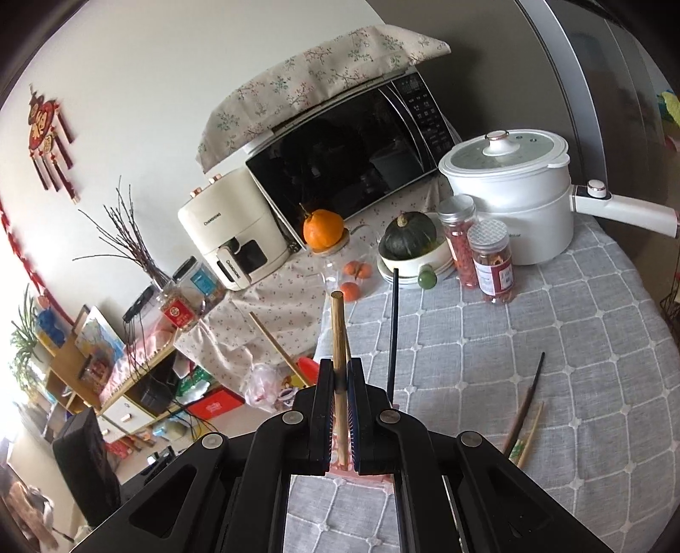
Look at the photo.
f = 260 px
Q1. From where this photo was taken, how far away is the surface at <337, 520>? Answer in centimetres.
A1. 23.8 centimetres

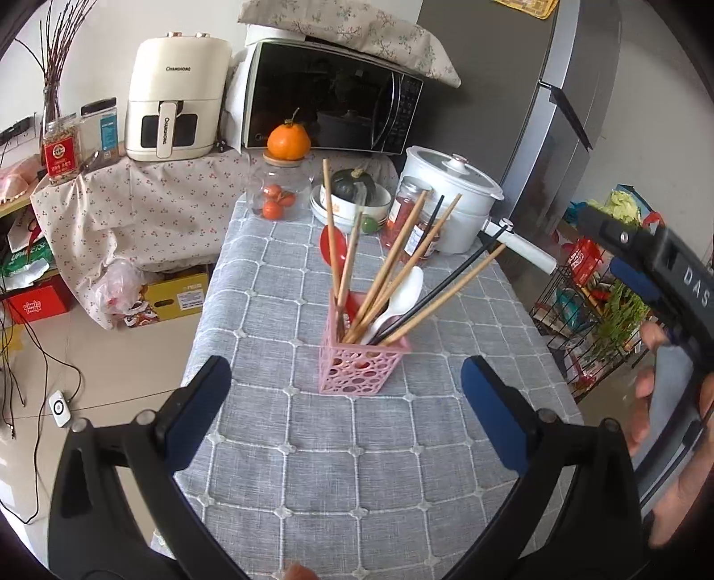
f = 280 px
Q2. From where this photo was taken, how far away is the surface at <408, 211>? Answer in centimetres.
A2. 48.6 centimetres

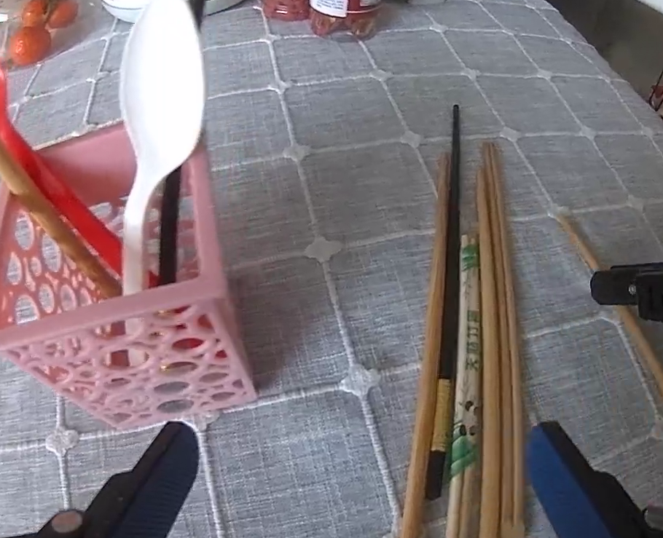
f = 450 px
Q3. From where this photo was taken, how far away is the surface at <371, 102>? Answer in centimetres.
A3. 28.9 centimetres

